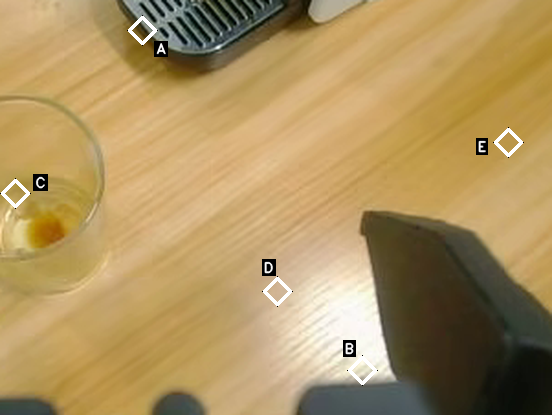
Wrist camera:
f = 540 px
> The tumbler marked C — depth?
~283 millimeters.
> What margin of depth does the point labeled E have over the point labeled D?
~67 millimeters.
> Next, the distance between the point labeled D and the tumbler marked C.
~155 millimeters.
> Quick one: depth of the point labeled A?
~317 millimeters.
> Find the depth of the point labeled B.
~297 millimeters.
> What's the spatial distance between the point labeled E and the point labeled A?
~227 millimeters.
